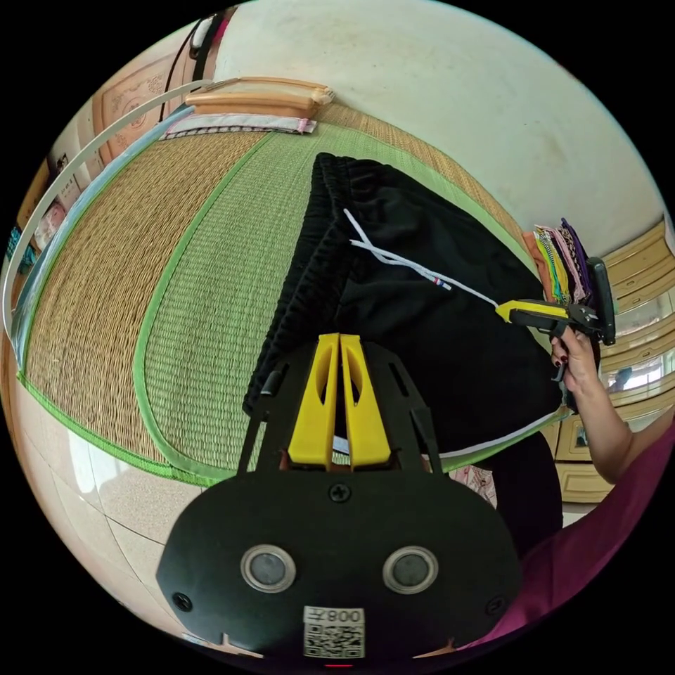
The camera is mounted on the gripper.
- Please tell me the depth of point (x=367, y=211) as seen from the camera. In centimetres, please.
- 28.1 cm.
- Distance of point (x=366, y=201) from the lens in centimetres?
- 28.6 cm.
- Which one is more distant from the lens: point (x=245, y=373) or point (x=329, y=513)?
- Point (x=245, y=373).
- Tell me the distance from the camera to point (x=270, y=304). In centimetres, please.
- 22.3 cm.
- If I'm looking through this camera, how far away is point (x=283, y=226) in centimetres?
- 25.3 cm.
